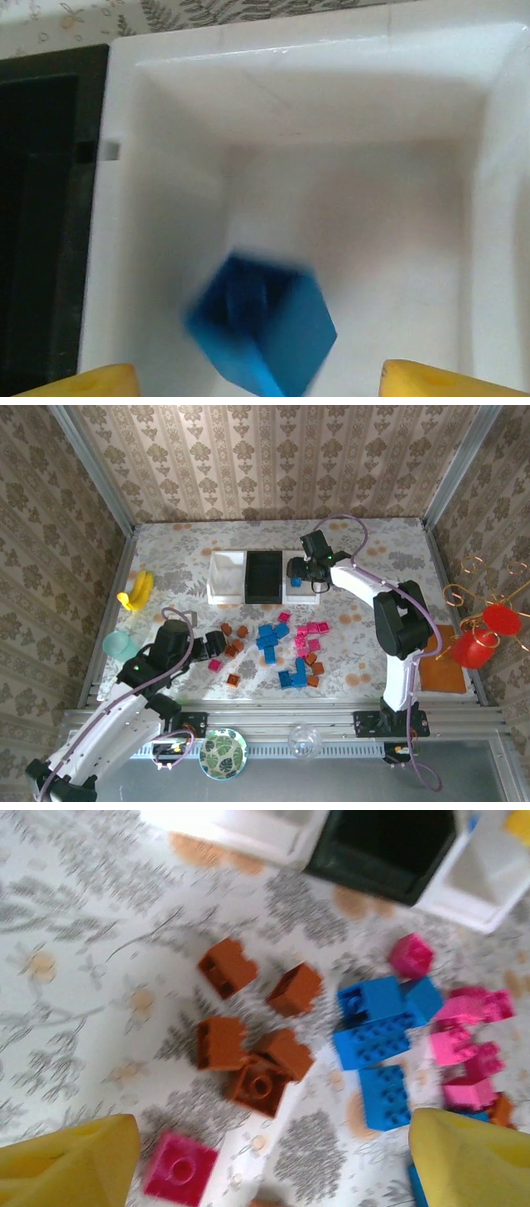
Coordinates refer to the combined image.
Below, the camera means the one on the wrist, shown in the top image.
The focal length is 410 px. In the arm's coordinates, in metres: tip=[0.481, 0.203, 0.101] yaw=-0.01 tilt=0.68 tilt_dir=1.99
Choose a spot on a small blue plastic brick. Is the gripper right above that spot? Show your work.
Small blue plastic brick: pixel (262, 333)
Where the gripper would land: (292, 361)
Gap right in the image ≈ -0.007 m
Gap up in the image ≈ 0.009 m
Image right, in the arm's axes = (cos(yaw), sin(yaw)) = (cos(-0.01), sin(-0.01)) = (1.000, -0.010)
Image up, in the arm's axes = (-sin(yaw), cos(yaw)) = (0.010, 1.000)
Move = gap right × image right + gap up × image up = -0.007 × (1.000, -0.010) + 0.009 × (0.010, 1.000) = (-0.007, 0.009) m
Target = tip + move = (0.481, 0.203) + (-0.007, 0.009) = (0.474, 0.212) m
Distance to move = √((-0.007)² + 0.009²) = 0.011 m
Lined up (within 0.02 m)? 0.011 < 0.02, so yes
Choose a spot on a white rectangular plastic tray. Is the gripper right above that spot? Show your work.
White rectangular plastic tray: pixel (502, 185)
Where the gripper would land: (292, 361)
Gap right in the image ≈ 0.060 m
Gap up in the image ≈ 0.047 m
Image right, in the arm's axes = (cos(yaw), sin(yaw)) = (cos(-0.01), sin(-0.01)) = (1.000, -0.010)
Image up, in the arm's axes = (-sin(yaw), cos(yaw)) = (0.010, 1.000)
Move = gap right × image right + gap up × image up = 0.060 × (1.000, -0.010) + 0.047 × (0.010, 1.000) = (0.060, 0.046) m
Target = tip + move = (0.481, 0.203) + (0.060, 0.046) = (0.541, 0.249) m
Distance to move = √(0.060² + 0.046²) = 0.076 m
Lined up (within 0.02 m)? 0.076 ≥ 0.02, so no
